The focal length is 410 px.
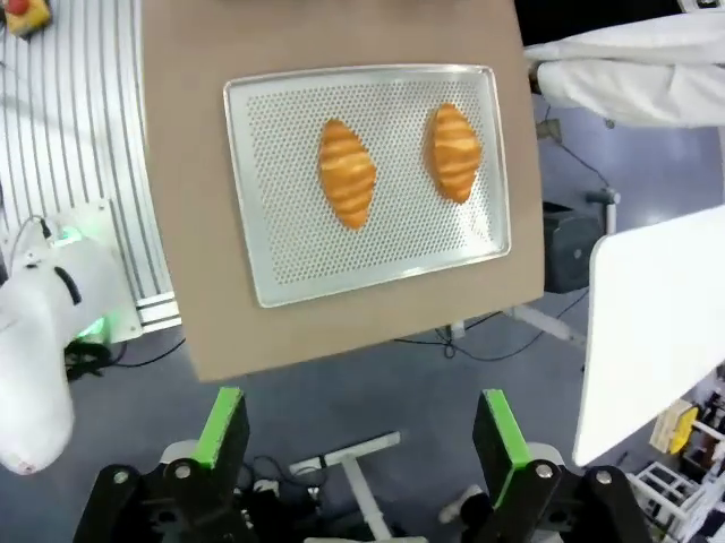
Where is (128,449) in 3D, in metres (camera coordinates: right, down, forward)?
(-1.001, 0.727, 1.442)

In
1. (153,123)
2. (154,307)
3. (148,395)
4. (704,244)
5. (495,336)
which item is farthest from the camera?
(495,336)

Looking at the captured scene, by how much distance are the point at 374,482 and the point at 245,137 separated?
69.91 inches

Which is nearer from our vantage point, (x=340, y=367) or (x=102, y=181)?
(x=102, y=181)

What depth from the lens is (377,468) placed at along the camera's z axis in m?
1.805

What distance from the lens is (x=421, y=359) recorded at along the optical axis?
5.669ft

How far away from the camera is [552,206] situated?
153.3cm

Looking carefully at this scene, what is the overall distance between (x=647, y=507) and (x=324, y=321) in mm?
3833

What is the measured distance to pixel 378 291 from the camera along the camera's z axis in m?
0.604

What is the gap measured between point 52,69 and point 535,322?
4.372ft

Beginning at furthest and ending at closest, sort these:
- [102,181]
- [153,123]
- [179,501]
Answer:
1. [102,181]
2. [153,123]
3. [179,501]

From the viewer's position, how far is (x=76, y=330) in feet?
1.472

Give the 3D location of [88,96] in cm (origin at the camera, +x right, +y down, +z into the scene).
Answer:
(-46.0, -30.6, 52.8)

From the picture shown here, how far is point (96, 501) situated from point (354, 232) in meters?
0.517

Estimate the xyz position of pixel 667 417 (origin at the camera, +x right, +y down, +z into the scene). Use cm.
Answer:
(246.5, 112.4, 253.2)

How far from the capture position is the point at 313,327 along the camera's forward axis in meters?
0.588

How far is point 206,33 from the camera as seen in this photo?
45.3cm

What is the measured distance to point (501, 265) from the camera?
0.659 meters

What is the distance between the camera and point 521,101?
0.608 m

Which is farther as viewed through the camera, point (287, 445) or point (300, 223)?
point (287, 445)

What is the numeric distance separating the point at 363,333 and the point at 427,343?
45.41 inches

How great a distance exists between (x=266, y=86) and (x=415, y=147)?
228 mm

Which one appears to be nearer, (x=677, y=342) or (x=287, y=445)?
(x=677, y=342)
